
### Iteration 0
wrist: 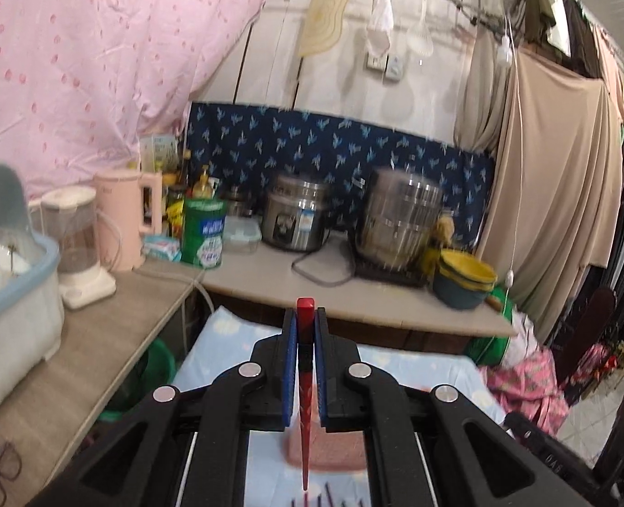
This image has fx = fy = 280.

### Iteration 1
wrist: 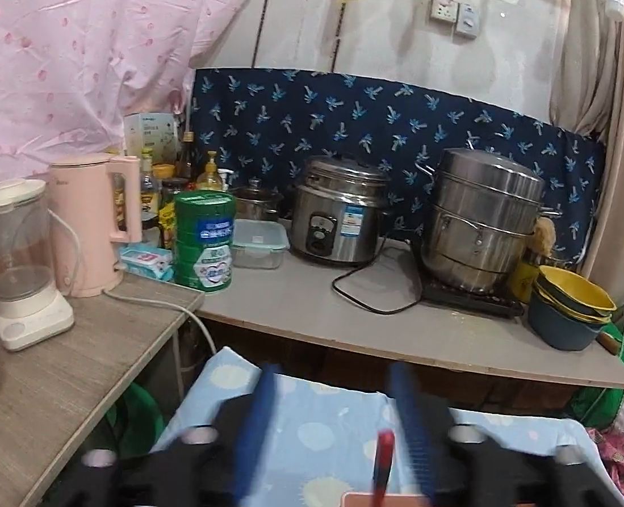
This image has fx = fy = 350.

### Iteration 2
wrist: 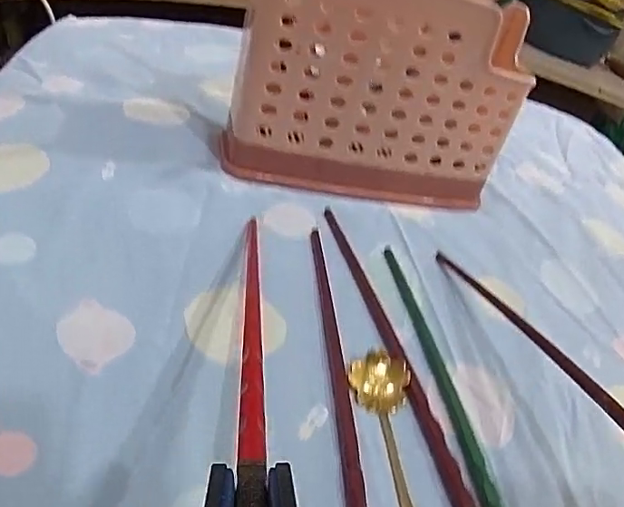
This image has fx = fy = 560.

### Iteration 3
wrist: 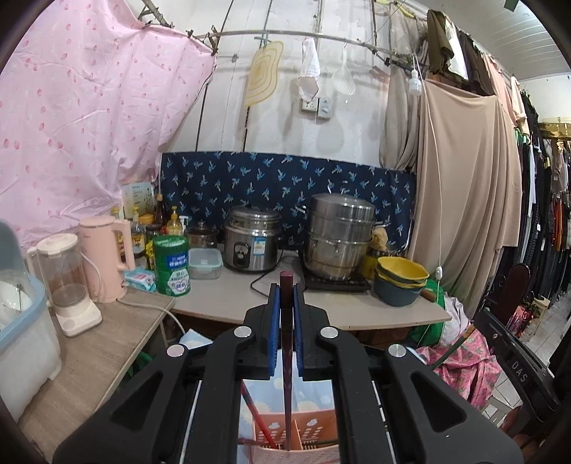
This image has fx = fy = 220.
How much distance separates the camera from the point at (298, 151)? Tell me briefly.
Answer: That's 117 centimeters.
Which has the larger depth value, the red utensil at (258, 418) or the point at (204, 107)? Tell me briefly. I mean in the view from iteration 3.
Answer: The point at (204, 107), I'd say.
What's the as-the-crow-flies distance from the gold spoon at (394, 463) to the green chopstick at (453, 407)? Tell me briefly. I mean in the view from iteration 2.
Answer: About 4 centimeters.
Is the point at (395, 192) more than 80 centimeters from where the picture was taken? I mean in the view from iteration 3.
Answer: yes
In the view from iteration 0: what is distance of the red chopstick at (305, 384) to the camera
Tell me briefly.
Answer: 12 centimeters.
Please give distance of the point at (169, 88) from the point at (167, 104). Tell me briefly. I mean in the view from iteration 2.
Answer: 3 centimeters
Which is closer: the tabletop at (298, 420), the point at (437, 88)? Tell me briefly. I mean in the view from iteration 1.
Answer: Closer: the tabletop at (298, 420)
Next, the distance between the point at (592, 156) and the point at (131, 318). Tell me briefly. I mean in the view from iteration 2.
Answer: approx 55 centimeters
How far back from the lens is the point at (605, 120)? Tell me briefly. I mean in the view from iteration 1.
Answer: Somewhere near 82 centimeters.
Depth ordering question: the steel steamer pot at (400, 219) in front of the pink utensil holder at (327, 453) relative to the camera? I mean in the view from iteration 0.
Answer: no
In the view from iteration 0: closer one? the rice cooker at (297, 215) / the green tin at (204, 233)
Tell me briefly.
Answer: That's the green tin.
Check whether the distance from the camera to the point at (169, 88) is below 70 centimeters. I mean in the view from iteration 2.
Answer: yes
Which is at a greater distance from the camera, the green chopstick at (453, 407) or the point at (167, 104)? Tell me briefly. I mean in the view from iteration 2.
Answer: Farther: the point at (167, 104)
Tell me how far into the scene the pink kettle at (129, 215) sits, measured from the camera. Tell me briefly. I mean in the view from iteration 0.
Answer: The camera is 56 centimeters from the pink kettle at (129, 215).
